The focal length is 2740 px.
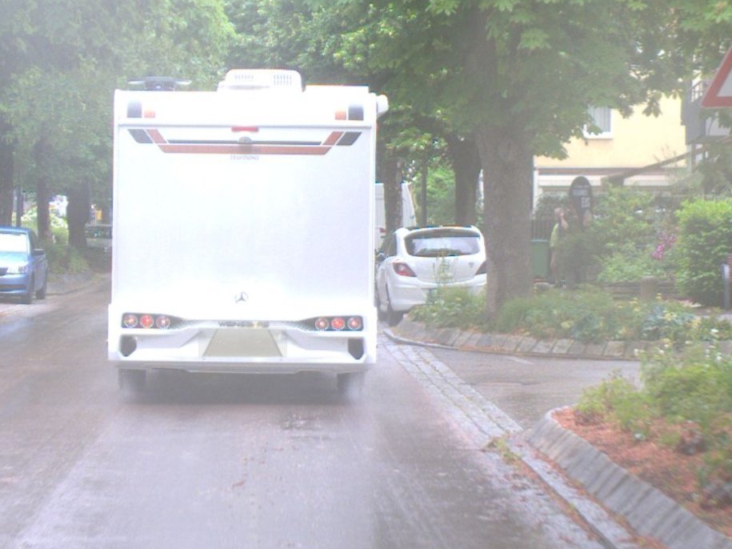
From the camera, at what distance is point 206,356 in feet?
73.5

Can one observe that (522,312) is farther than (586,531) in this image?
Yes

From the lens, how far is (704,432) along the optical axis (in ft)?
54.2

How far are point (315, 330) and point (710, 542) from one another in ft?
33.8

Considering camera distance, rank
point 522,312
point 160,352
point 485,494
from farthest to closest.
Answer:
point 522,312, point 160,352, point 485,494

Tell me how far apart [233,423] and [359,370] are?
1.12 meters

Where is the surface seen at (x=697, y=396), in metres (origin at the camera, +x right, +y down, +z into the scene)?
(2.19, 0.80, 18.22)

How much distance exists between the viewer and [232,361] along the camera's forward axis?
22378mm

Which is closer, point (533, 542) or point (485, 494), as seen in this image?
point (533, 542)

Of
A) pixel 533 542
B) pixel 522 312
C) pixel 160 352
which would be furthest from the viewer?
pixel 522 312

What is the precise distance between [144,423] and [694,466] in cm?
682

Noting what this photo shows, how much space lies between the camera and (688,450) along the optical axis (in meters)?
15.5

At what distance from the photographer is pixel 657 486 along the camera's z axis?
1426cm

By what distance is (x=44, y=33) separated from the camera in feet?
130

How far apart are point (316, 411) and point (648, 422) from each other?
6.09 metres

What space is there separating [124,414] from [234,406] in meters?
1.33

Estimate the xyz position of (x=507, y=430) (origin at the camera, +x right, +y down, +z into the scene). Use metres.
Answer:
(1.06, 1.16, 20.55)

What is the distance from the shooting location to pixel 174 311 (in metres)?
22.4

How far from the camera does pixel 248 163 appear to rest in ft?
73.6

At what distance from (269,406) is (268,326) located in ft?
2.25

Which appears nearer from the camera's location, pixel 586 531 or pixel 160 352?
pixel 586 531

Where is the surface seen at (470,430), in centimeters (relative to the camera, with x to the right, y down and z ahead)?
(77, 114, 2026)

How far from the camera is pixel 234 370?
2240 cm
